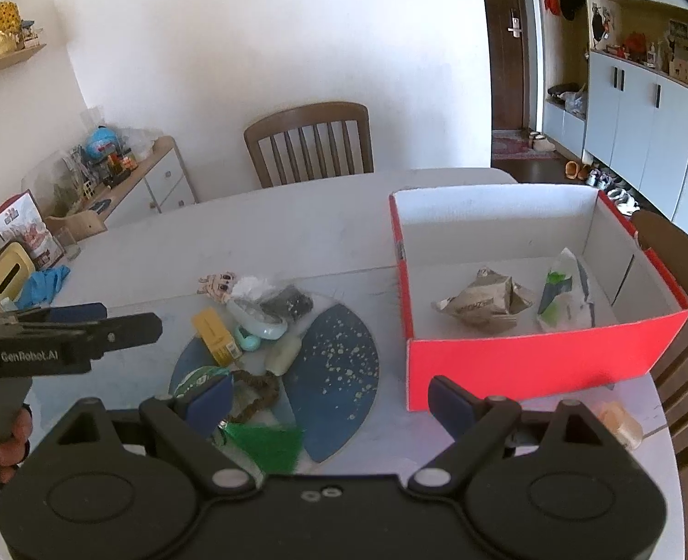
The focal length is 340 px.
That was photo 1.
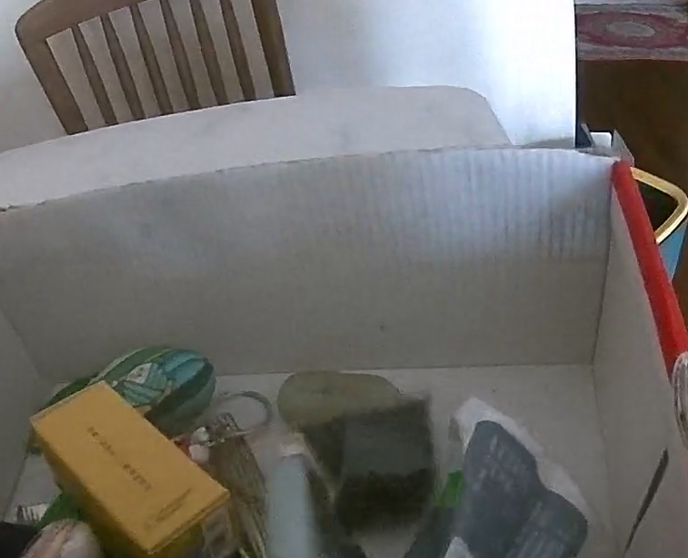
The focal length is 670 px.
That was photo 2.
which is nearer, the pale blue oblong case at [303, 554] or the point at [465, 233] The pale blue oblong case at [303, 554].
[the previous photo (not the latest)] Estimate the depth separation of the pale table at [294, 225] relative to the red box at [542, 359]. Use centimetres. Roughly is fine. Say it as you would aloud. Thirty-three centimetres.
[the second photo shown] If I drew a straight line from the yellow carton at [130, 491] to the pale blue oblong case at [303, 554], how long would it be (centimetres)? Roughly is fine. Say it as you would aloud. Eight centimetres.
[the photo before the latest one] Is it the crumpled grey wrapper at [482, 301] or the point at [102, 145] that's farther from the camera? The point at [102, 145].
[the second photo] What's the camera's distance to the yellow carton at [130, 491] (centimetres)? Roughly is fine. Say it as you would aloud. Eighteen centimetres.
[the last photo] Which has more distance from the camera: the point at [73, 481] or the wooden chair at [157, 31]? The wooden chair at [157, 31].
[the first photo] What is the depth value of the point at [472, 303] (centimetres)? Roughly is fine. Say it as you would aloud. Thirty-three centimetres.
